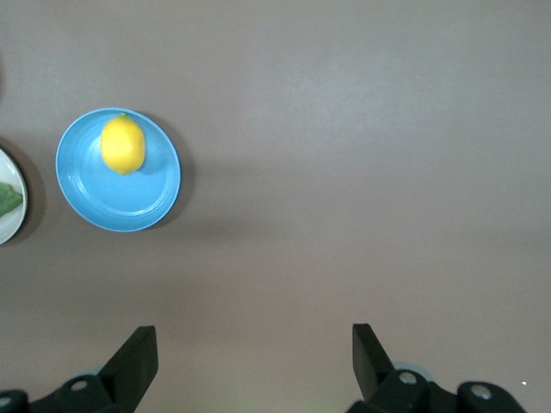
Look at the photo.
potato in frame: no
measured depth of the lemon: 19.1 in
